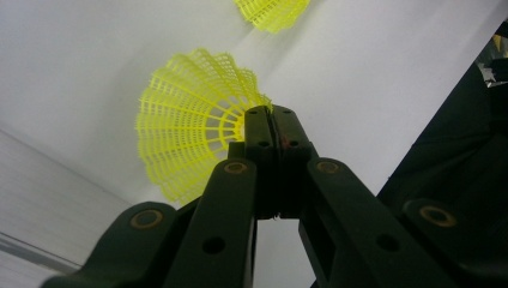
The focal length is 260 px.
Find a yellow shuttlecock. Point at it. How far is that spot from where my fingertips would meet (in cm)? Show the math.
Where the fingertips would meet: at (265, 132), depth ≈ 10.8 cm
Yellow shuttlecock: at (200, 94), depth ≈ 14.9 cm
Forward = object depth − fingertip depth = 14.9 − 10.8 = 4.1 cm
Right of the fingertips ≈ -3.5 cm
Down from the fingertips ≈ -2.4 cm
Distance = √(forward² + right² + down²) = √(4.1² + (-3.5)² + (-2.4)²) = 5.9 cm
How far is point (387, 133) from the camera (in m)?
0.218
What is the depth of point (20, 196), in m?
0.136
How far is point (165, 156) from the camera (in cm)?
14.8
